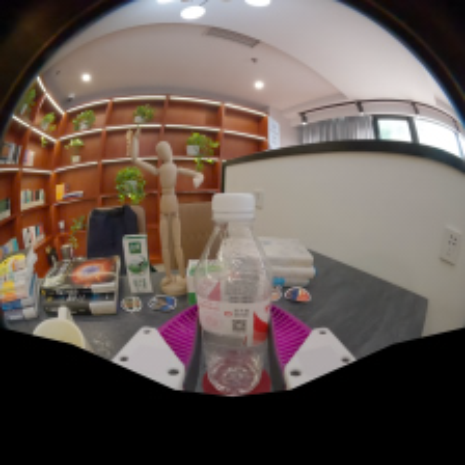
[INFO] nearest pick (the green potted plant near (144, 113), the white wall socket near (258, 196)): The white wall socket.
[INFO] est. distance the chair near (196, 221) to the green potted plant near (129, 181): 138 cm.
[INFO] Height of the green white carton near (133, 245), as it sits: 13 cm.
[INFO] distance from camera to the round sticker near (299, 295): 37 cm.
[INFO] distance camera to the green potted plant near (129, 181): 180 cm.
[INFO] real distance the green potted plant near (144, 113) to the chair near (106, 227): 175 cm.
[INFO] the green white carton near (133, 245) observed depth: 34 cm.
